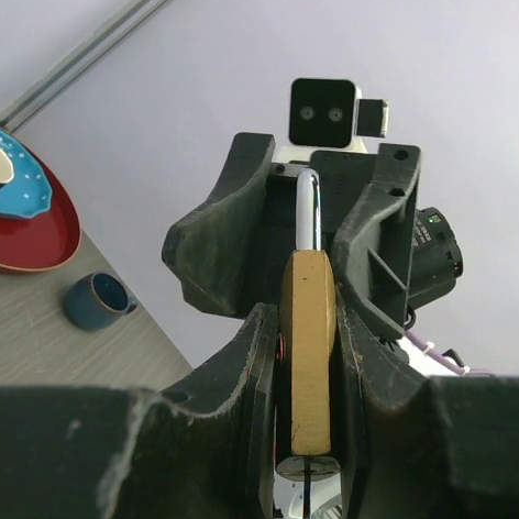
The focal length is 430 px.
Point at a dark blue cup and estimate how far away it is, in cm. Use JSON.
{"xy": [97, 300], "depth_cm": 64.0}
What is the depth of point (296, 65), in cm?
76.3
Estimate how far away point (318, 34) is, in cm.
74.9
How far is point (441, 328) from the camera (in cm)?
87.2
